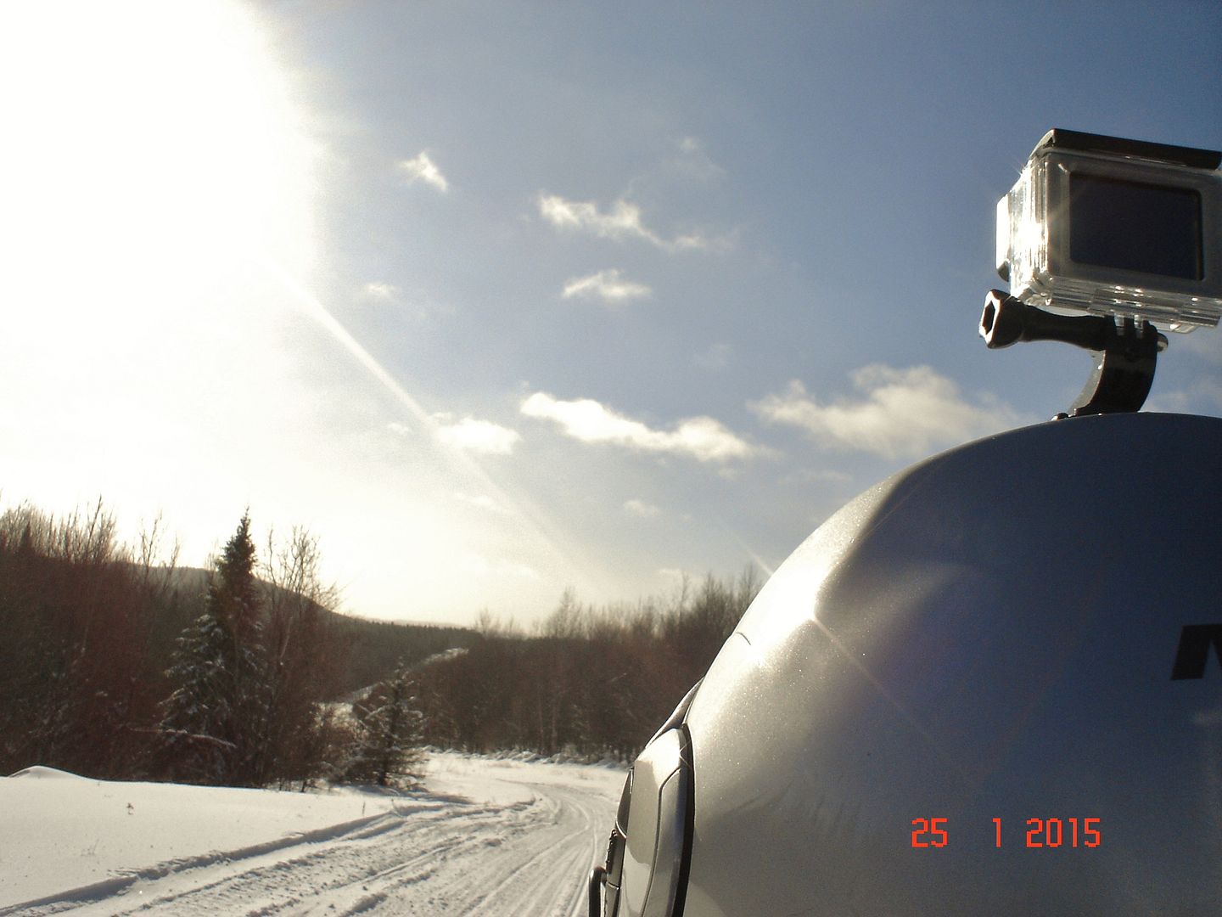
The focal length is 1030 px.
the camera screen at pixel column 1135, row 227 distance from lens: 320 mm
